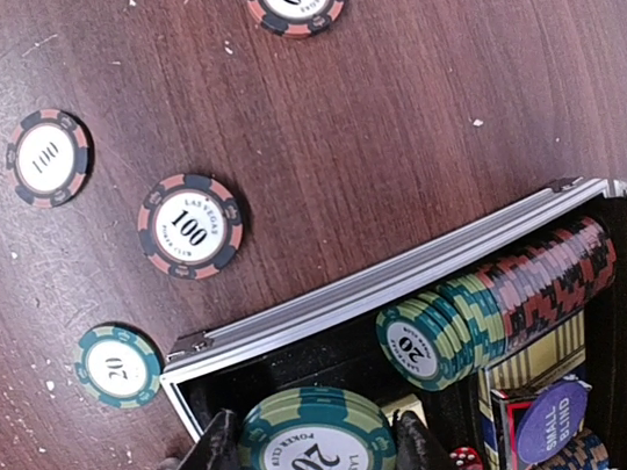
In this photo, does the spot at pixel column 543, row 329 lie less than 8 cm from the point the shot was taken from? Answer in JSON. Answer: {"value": false}
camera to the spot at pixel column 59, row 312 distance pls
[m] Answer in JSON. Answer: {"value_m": 0.142}
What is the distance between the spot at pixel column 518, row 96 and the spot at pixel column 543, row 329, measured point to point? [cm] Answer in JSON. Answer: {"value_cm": 10.9}
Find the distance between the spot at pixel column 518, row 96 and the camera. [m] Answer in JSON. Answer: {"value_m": 0.167}
